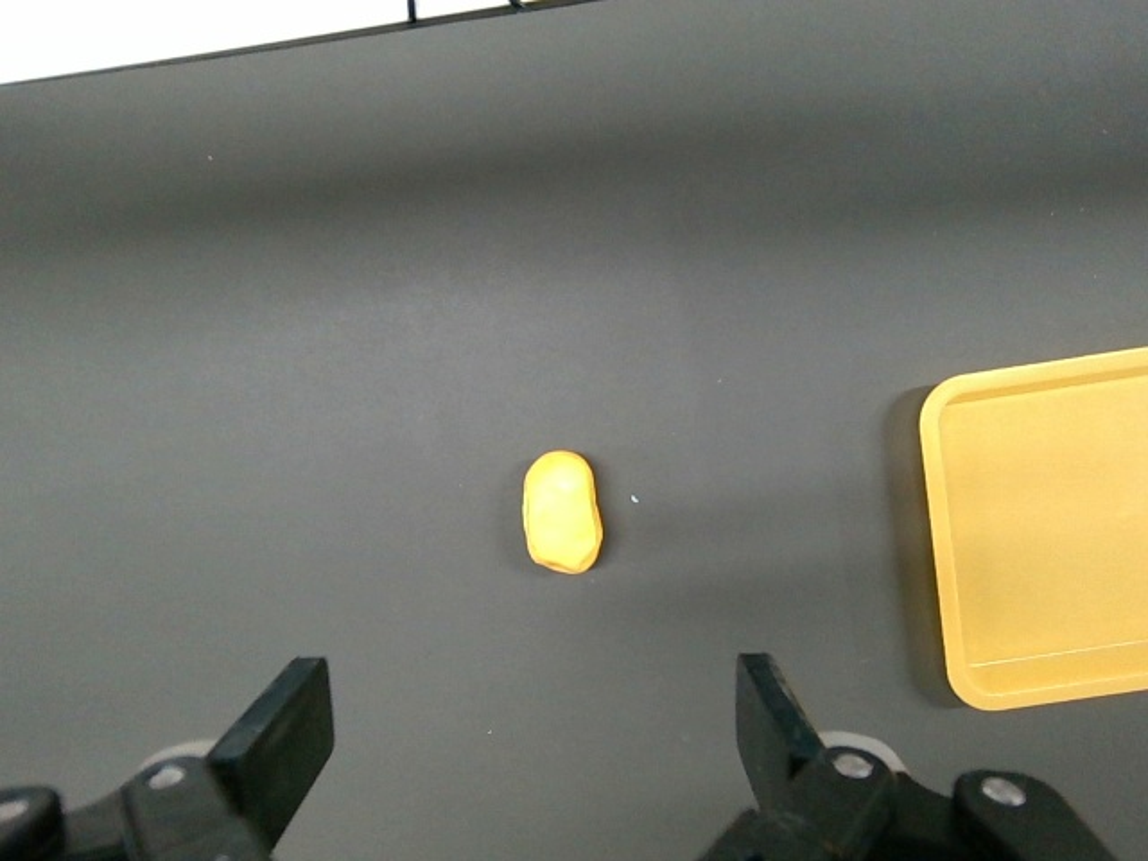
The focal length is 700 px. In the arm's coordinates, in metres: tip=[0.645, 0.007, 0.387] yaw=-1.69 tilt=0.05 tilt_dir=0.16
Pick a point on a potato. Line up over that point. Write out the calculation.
Potato: at (562, 512)
Spot straight below the gripper: (573, 505)
Gap right in the picture ≈ -0.008 m
Gap up in the picture ≈ -0.004 m
Picture right, in the arm's axes = (cos(yaw), sin(yaw)) = (cos(-1.69), sin(-1.69)) = (-0.119, -0.993)
Picture up, in the arm's axes = (-sin(yaw), cos(yaw)) = (0.993, -0.119)
Move = gap right × picture right + gap up × picture up = -0.008 × (-0.119, -0.993) + (-0.004) × (0.993, -0.119) = (-0.003, 0.008) m
Goal = tip + move = (0.645, 0.007) + (-0.003, 0.008) = (0.642, 0.015) m
Length of the move = √((-0.003)² + 0.008²) = 0.009 m
Already lined up (within 0.02 m)? 0.009 < 0.02, so yes
